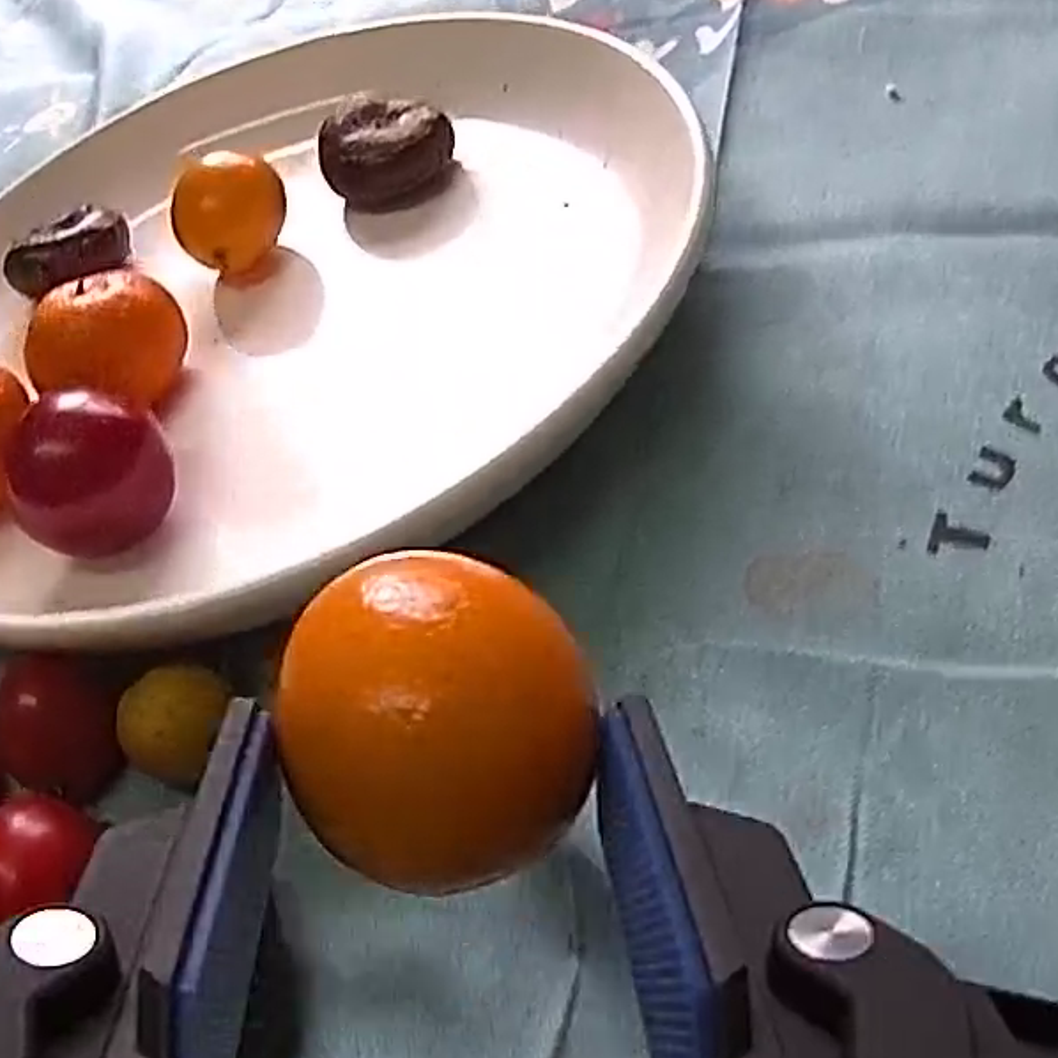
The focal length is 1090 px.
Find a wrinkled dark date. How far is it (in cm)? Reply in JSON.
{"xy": [388, 151], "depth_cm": 31.2}
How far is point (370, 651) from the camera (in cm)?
11.7
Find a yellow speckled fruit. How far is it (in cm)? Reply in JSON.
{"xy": [172, 710], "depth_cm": 20.1}
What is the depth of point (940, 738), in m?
0.163
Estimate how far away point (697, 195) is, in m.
0.234
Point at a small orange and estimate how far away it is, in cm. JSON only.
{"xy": [437, 726], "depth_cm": 11.1}
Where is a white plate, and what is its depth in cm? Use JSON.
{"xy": [368, 398], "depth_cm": 26.7}
